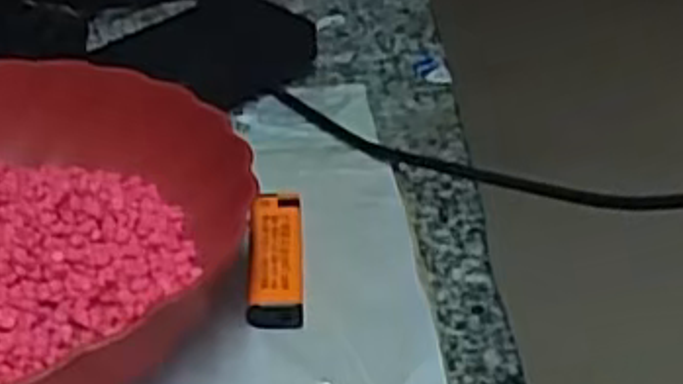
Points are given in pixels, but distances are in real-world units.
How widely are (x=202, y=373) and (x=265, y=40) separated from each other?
11.51 inches

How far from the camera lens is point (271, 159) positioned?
0.56 metres

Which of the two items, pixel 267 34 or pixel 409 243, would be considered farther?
pixel 267 34

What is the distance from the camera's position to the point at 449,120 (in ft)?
1.96

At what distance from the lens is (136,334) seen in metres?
0.36

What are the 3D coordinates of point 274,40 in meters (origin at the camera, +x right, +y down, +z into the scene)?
(-0.040, -0.090, 0.657)

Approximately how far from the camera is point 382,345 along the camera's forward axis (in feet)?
1.42

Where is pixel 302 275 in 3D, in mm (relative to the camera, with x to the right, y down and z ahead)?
(-16, 34, 445)

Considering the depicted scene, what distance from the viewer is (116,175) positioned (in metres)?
0.51

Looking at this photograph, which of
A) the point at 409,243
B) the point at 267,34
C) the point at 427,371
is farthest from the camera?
the point at 267,34

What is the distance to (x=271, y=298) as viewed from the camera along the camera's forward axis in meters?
0.44

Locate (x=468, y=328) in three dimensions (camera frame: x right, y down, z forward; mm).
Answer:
(52, 57, 453)

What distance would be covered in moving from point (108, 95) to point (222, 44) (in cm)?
15.4

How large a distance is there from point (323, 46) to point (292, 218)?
215 mm

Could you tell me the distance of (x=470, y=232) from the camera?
0.51m

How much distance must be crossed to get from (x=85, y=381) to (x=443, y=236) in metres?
0.21

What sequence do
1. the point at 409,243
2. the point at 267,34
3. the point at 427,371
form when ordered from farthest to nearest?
the point at 267,34 → the point at 409,243 → the point at 427,371

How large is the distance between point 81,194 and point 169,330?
13.3 centimetres

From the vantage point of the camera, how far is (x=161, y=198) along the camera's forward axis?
0.49 meters

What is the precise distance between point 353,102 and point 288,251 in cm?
17.1

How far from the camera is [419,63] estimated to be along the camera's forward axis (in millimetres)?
650
